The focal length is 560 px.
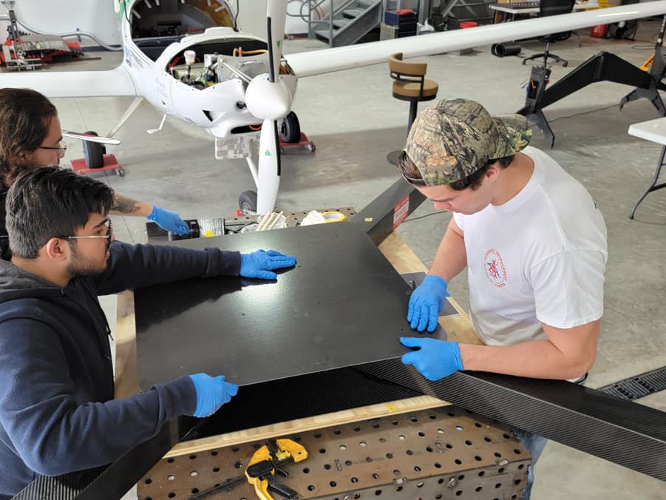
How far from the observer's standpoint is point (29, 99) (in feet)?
6.68

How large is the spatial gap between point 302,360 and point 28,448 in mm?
632

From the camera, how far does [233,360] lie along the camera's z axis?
1.43 m

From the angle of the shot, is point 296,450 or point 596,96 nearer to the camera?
point 296,450

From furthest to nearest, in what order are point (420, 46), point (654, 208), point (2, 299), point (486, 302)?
1. point (420, 46)
2. point (654, 208)
3. point (486, 302)
4. point (2, 299)

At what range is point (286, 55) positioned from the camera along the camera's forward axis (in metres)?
6.58

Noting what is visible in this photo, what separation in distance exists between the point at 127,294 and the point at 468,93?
785 centimetres

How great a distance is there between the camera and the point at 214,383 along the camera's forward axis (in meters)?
1.31

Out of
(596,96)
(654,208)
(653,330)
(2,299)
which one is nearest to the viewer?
(2,299)

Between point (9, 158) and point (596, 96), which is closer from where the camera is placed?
point (9, 158)

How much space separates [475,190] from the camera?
1447mm

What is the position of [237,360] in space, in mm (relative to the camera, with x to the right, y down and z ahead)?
(-246, 284, 1431)

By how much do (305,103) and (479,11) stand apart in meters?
6.17

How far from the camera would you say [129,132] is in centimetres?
732

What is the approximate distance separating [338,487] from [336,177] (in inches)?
191

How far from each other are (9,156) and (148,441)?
4.14ft

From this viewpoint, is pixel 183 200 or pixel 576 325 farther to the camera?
pixel 183 200

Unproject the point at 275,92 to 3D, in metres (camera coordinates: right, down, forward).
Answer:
(-0.46, -1.25, 4.43)

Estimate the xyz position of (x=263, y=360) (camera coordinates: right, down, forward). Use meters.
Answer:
(-0.18, 0.28, 1.43)

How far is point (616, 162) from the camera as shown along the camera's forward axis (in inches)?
250

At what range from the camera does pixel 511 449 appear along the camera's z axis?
1.46 metres

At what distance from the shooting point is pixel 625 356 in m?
3.46

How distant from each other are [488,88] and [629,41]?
535cm
